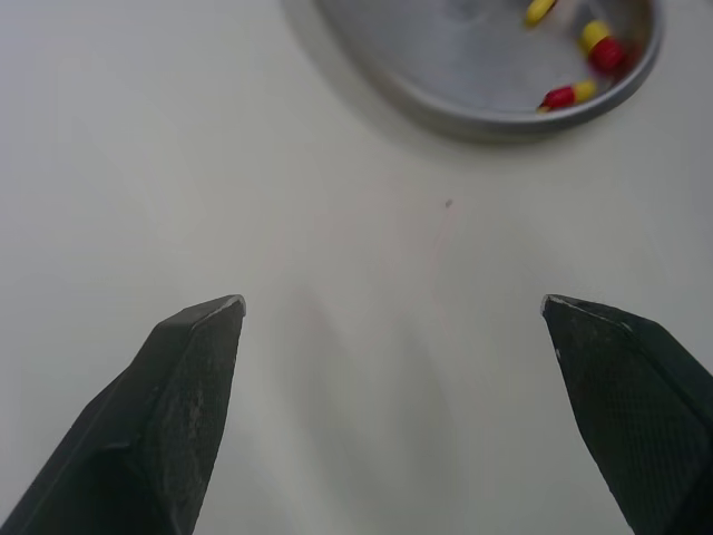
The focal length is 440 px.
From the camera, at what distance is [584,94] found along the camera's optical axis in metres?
0.170

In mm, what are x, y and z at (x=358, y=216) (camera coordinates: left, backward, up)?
(1, -169, 20)

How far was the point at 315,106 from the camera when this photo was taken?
180 millimetres

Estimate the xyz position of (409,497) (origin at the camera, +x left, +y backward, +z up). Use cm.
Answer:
(-1.6, -14.5, -7.6)

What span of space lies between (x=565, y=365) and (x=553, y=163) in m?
0.109

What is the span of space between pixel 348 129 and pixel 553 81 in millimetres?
86

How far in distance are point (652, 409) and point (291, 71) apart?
6.83 inches

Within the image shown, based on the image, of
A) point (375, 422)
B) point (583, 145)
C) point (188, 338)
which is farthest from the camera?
point (583, 145)

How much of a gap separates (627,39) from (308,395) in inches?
7.37

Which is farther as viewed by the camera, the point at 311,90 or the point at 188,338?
the point at 311,90

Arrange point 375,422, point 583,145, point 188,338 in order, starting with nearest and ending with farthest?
1. point 188,338
2. point 375,422
3. point 583,145

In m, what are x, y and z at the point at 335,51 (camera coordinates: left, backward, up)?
(0.010, -0.186, 0.092)

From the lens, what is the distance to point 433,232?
168 millimetres

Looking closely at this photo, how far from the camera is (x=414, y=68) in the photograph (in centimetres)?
18.0

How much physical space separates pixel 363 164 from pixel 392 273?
0.045 meters

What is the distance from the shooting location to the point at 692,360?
0.216 feet

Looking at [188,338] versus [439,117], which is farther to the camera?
[439,117]

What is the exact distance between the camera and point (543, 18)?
18.5cm

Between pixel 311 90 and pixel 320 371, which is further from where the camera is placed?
pixel 311 90

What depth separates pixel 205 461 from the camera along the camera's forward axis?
7.4cm

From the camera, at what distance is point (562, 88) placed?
17.2 cm

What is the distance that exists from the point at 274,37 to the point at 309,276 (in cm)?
10.7

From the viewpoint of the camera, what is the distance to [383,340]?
0.525ft
